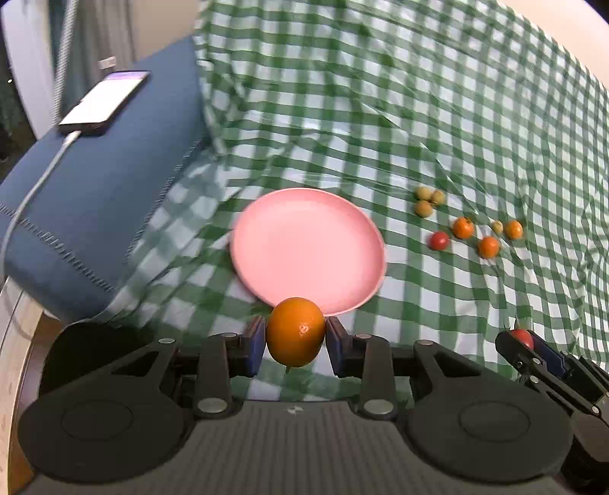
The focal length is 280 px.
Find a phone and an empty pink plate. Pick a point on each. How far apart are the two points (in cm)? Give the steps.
Phone: at (105, 101), depth ≈ 25.5 cm
Empty pink plate: at (308, 244), depth ≈ 37.7 cm
Offset in the image plane ≈ 31.2 cm
Depth offset = 37.7 - 25.5 = 12.2 cm
Distance = √(offset in the image plane² + depth offset²) = √(31.2² + 12.2²) = 33.5 cm
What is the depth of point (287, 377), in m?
0.28
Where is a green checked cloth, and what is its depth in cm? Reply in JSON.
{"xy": [381, 95], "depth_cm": 51.0}
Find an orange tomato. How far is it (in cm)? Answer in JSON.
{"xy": [296, 330], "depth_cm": 13.4}
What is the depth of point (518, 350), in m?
0.15
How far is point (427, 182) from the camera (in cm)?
49.0
